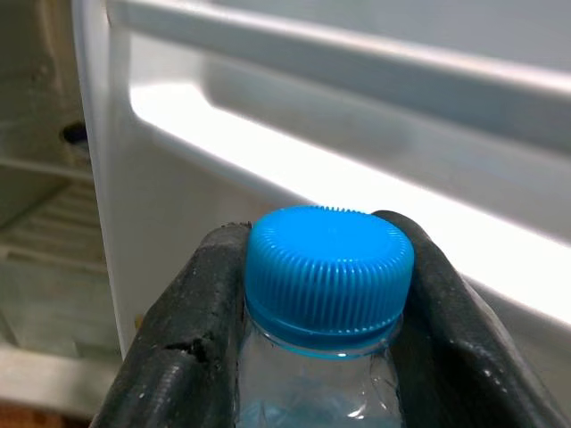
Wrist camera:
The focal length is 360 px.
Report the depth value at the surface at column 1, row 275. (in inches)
23.9 in.

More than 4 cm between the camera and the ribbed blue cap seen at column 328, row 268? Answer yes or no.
Yes.

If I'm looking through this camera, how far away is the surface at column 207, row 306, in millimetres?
60 mm.

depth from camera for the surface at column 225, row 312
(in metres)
0.060 m.

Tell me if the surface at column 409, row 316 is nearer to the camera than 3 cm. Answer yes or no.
No.

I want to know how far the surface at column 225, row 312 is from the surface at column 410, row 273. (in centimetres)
3.4 cm.

